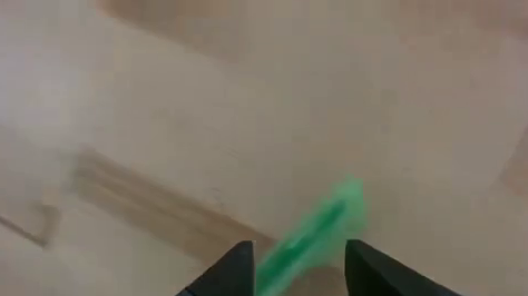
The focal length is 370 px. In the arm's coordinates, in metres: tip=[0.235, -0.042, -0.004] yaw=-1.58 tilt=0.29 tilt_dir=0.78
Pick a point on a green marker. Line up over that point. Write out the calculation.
Green marker: at (306, 254)
Spot straight below the gripper: (309, 254)
Error right in the image ~ -0.001 m
Error up in the image ~ 0.000 m
Image right, in the arm's axes = (cos(yaw), sin(yaw)) = (cos(-1.58), sin(-1.58)) = (-0.009, -1.000)
Image up, in the arm's axes = (-sin(yaw), cos(yaw)) = (1.000, -0.009)
Move = error right * image right + error up * image up = -0.001 * (-0.009, -1.000) + 0.000 * (1.000, -0.009) = (0.000, 0.001) m
Goal = tip + move = (0.235, -0.042) + (0.000, 0.001) = (0.235, -0.041) m
Distance to move = sqrt(0.000**2 + 0.001**2) = 0.001 m
Lined up before moving (within 0.02 m)? 0.001 < 0.02, so yes
